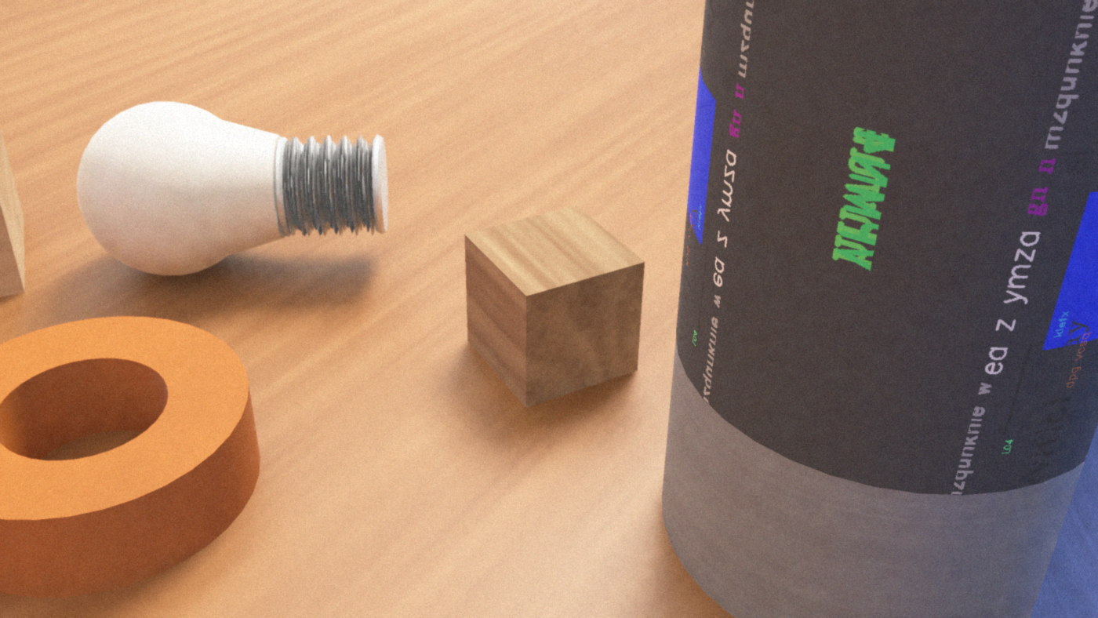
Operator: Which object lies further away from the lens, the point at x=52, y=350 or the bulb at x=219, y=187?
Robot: The bulb at x=219, y=187 is further away.
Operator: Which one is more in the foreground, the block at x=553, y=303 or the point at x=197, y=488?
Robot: Pretty sure it's the point at x=197, y=488.
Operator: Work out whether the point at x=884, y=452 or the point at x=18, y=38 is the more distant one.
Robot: That would be the point at x=18, y=38.
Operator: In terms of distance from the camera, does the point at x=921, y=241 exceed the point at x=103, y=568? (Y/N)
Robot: N
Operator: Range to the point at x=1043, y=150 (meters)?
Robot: Approximately 0.146 meters.
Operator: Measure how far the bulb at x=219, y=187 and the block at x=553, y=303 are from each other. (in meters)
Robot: approx 0.091 meters
